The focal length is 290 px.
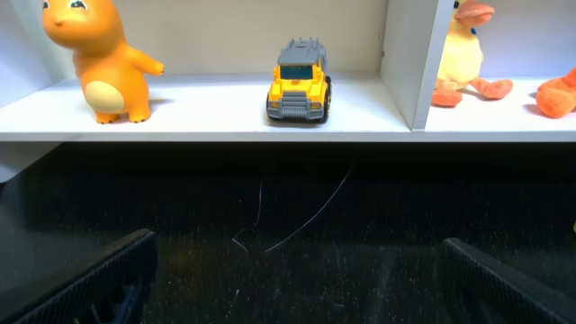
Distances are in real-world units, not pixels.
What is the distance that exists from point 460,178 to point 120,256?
39.2 centimetres

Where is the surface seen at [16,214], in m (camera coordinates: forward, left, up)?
(0.353, 0.324, -0.064)

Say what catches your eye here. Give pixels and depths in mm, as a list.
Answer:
- yellow truck [299,81]: 285 mm
- yellow duck plush [463,54]: 322 mm
- mat [297,216]: 325 mm

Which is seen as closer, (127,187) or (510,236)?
(510,236)

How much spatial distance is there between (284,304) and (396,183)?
20.9 centimetres

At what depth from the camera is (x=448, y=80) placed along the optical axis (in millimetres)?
329

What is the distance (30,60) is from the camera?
441 mm

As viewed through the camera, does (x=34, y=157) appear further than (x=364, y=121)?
Yes

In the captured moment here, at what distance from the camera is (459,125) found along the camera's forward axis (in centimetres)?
28.7

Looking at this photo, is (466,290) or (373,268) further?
(373,268)

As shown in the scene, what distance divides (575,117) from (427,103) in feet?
0.504

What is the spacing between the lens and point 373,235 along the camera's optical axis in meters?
0.297

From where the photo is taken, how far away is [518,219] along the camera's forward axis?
304 millimetres

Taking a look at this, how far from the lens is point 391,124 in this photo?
30.0 cm

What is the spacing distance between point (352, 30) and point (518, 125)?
0.241 meters

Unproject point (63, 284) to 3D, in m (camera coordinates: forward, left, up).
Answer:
(0.063, 0.048, -0.027)

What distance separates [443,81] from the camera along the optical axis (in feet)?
1.072

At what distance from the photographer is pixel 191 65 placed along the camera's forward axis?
1.536 feet
